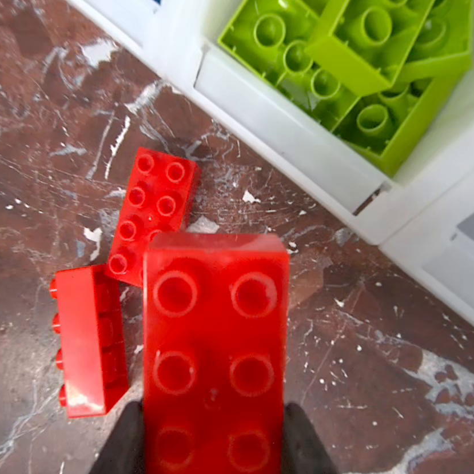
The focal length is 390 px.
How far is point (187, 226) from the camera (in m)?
0.206
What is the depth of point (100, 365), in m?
0.178
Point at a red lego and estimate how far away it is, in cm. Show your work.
Position in the image: (216, 278)
Edge pixels: (144, 383), (282, 388)
Size in pixels = sqrt((282 - 144)**2 + (388 - 383)**2) = 138 px
Physical size ~ 3.0 cm
Depth = focal length * physical size / size in pixels = 390 * 3.0 / 138 = 8.5 cm
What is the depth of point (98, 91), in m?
0.224
